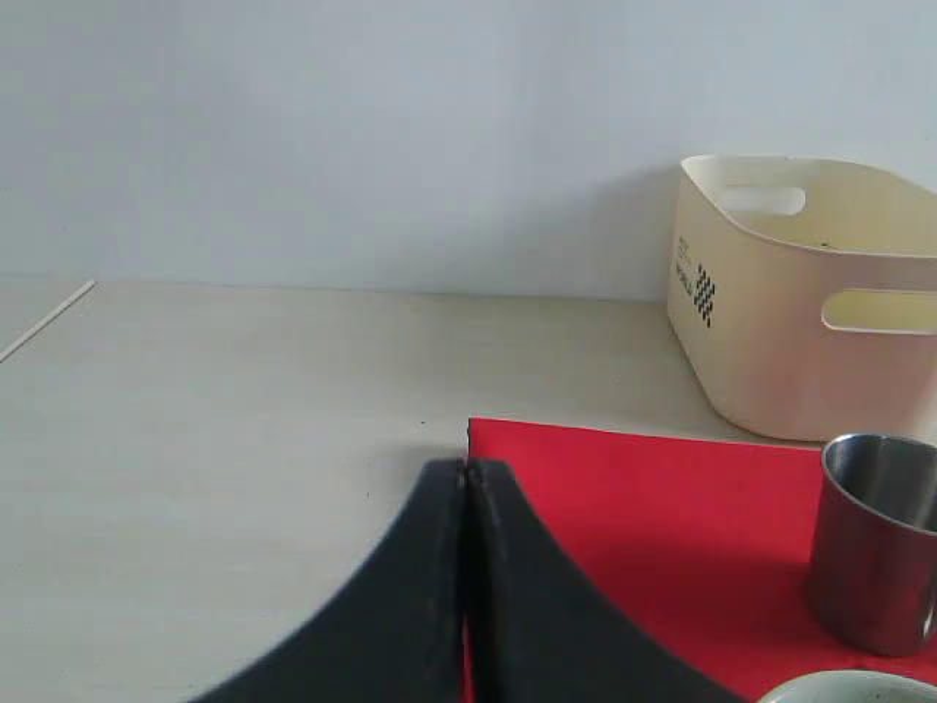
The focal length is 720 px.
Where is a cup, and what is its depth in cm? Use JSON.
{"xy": [877, 541], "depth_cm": 31.0}
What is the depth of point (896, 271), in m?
0.421
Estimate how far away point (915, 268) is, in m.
0.420
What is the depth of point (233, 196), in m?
0.672
